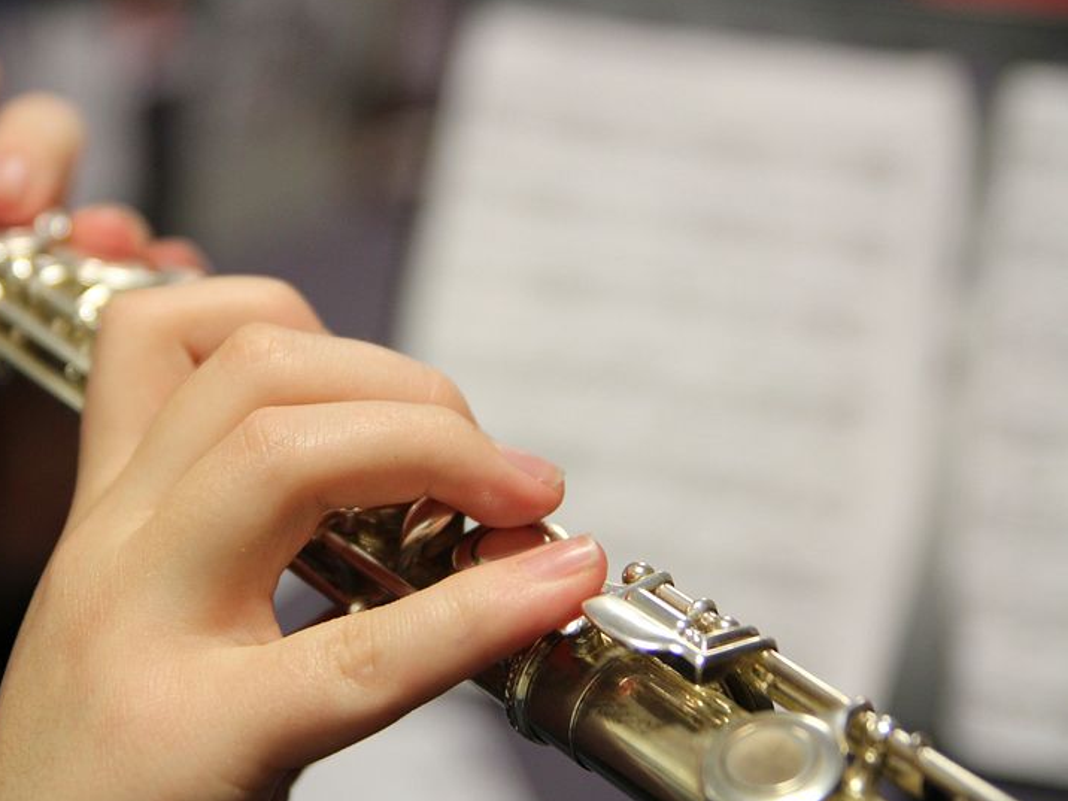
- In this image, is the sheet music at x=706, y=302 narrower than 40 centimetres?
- Yes
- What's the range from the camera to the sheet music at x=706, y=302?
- That's 75.8 centimetres.
